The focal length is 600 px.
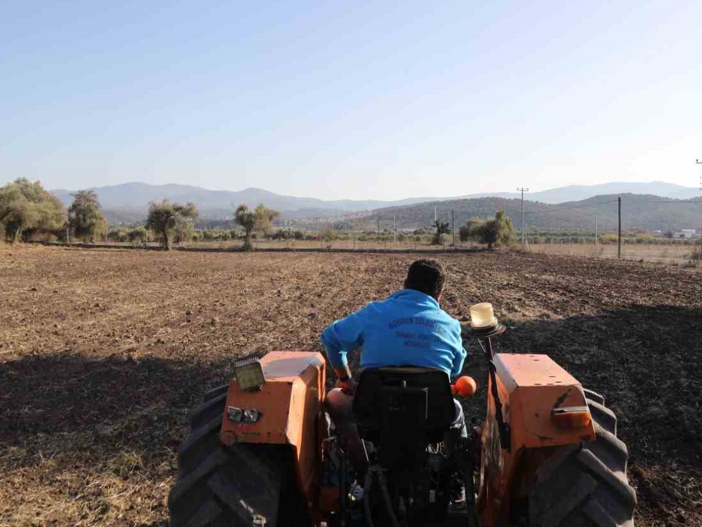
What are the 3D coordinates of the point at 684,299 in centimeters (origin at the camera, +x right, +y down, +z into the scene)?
(813, 88, 1408)

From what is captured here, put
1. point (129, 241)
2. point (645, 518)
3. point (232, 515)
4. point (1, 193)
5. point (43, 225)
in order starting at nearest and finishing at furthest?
1. point (232, 515)
2. point (645, 518)
3. point (1, 193)
4. point (43, 225)
5. point (129, 241)

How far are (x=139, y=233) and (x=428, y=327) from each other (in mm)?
64538

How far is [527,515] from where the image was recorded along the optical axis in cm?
241

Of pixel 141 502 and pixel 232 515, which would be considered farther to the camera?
pixel 141 502

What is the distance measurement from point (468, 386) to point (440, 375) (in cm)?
36

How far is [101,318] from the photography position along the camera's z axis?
12356 millimetres

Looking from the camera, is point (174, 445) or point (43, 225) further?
point (43, 225)

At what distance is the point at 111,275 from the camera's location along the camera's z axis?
2183cm

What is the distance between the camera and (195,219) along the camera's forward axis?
5551 cm

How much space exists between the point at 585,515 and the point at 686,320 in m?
10.6

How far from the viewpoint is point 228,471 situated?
2.34 meters

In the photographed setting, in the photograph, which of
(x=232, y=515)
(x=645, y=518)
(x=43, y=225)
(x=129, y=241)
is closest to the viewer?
(x=232, y=515)

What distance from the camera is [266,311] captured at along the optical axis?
43.7ft

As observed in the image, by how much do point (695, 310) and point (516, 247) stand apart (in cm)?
4017

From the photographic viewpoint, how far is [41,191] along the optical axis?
5356 cm

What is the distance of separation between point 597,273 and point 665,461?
64.4 ft

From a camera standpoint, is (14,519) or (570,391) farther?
(14,519)

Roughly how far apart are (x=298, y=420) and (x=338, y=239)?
235 feet

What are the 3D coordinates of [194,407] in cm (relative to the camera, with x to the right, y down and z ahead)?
(-162, 151, 635)

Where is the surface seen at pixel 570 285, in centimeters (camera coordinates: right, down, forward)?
(691, 68, 1842)

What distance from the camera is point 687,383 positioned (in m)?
6.83

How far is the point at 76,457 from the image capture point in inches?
204
